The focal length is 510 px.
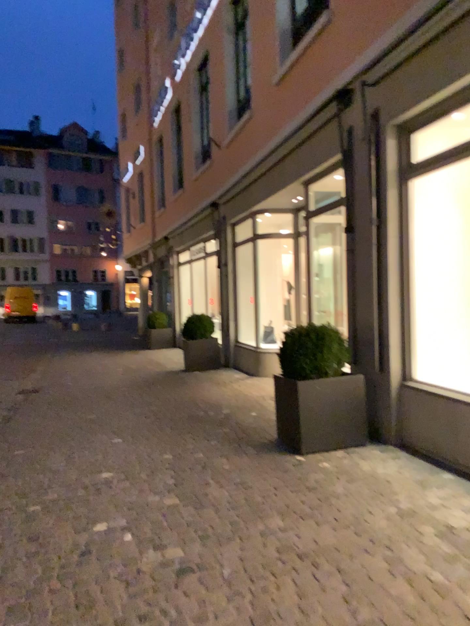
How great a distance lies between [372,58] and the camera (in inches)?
161

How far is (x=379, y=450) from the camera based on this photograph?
4.09m

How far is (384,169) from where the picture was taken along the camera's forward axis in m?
4.25

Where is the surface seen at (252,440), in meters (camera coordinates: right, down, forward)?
(0.16, 1.20, 4.58)

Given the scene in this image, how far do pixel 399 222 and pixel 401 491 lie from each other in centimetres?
211

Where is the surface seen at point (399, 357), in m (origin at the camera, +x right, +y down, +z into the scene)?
(1.35, 0.42, 4.21)

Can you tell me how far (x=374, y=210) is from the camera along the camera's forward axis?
4422 mm

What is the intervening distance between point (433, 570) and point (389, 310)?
227cm

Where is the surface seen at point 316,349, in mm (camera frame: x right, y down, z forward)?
(682, 364, 4277)

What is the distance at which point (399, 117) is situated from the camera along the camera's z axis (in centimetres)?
398

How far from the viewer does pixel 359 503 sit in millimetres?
3061

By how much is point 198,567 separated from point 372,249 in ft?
9.76

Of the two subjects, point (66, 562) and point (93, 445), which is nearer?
point (66, 562)

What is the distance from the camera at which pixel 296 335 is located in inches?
174

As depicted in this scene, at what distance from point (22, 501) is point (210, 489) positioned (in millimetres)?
1280

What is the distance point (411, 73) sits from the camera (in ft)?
12.6

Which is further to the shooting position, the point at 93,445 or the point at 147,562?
the point at 93,445

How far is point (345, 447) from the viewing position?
422 cm

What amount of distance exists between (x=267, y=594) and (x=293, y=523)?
2.21ft

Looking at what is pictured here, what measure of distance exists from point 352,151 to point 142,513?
351 cm
